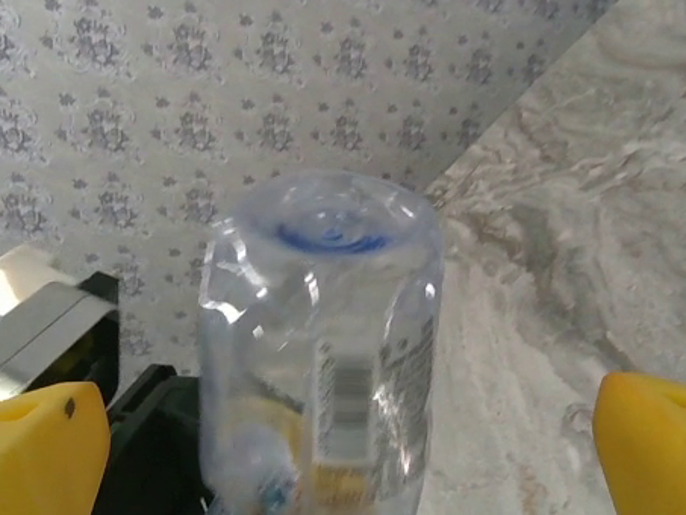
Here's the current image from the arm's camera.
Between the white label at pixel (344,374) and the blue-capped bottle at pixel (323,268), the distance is 2.2cm.
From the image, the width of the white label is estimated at 1.2cm.
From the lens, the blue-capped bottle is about 11.2cm away.
